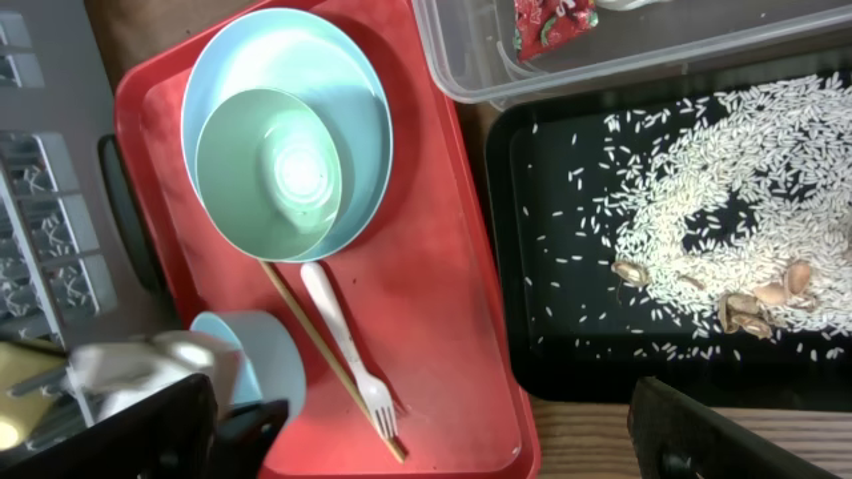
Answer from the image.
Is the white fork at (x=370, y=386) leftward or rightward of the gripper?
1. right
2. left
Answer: 2
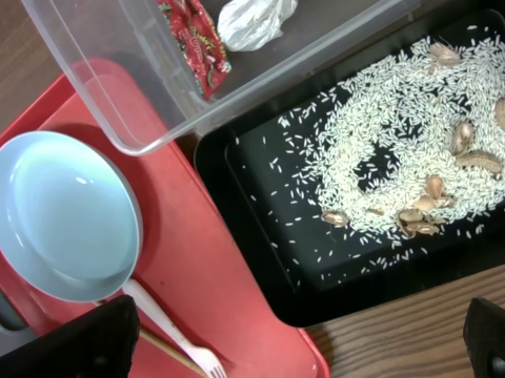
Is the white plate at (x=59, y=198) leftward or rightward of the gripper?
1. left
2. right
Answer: 1
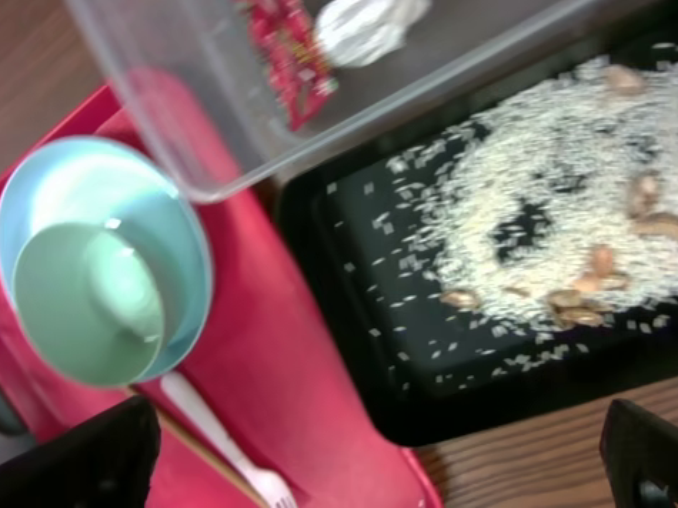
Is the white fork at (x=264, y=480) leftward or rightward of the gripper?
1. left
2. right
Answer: 1
